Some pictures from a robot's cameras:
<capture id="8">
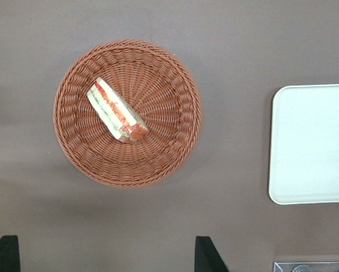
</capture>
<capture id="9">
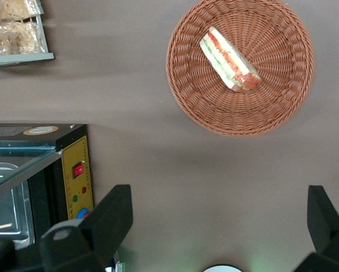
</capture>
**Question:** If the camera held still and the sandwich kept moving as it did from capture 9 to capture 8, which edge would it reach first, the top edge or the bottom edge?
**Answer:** The bottom edge

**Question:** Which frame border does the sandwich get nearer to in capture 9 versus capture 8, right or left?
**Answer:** Right

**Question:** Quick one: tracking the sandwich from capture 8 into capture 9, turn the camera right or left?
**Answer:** Right

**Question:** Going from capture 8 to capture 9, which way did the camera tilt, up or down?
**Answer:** Down

